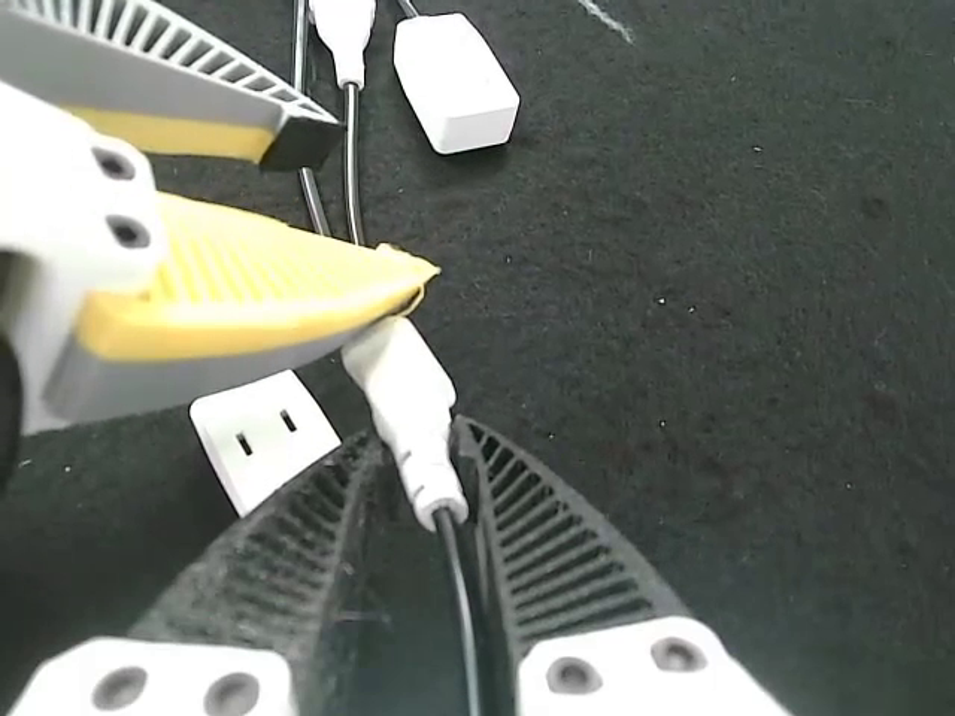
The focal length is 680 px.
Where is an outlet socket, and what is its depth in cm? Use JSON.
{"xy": [261, 439], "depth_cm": 17.4}
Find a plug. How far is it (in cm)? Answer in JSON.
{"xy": [405, 409], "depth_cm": 12.1}
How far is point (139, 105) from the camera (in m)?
0.119
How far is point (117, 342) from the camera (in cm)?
8.2
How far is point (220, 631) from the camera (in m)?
0.080
